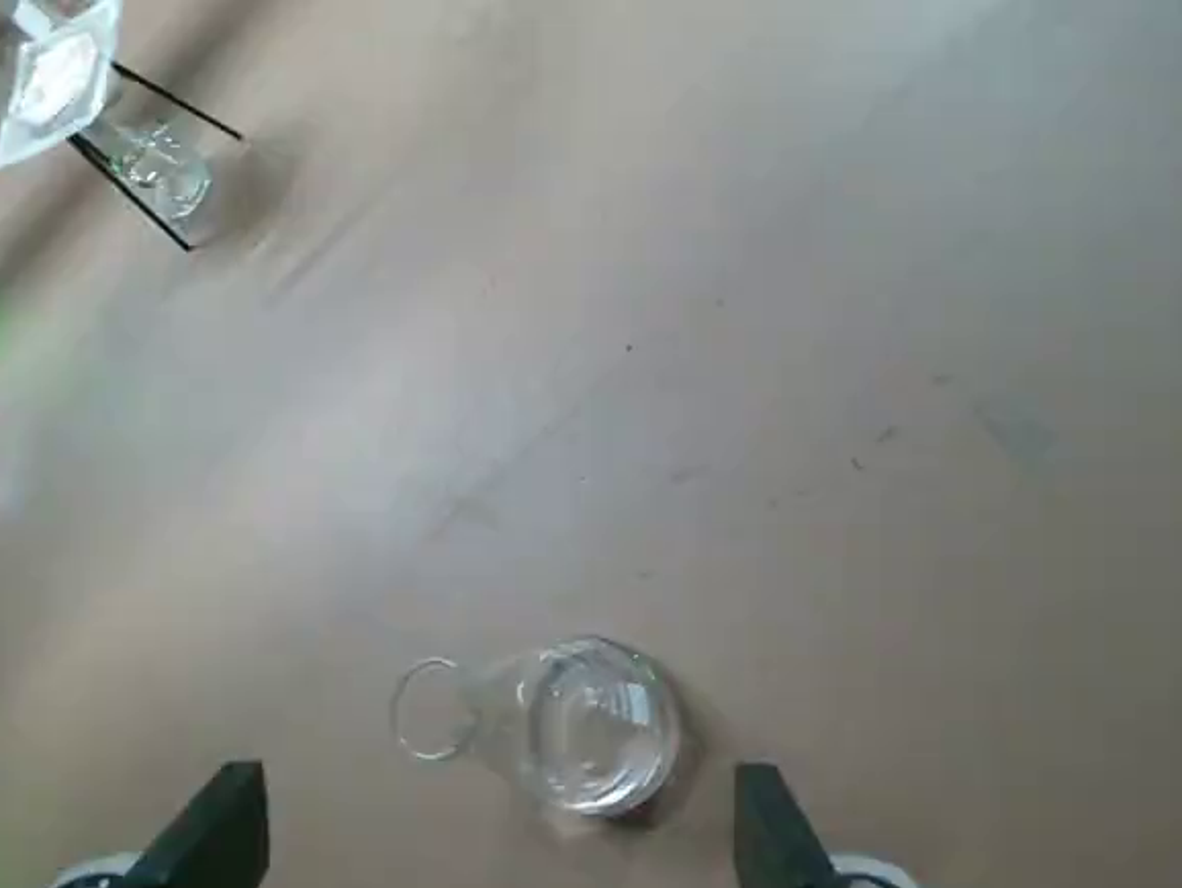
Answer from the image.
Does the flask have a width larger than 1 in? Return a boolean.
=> true
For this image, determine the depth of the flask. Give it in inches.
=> 15.7 in
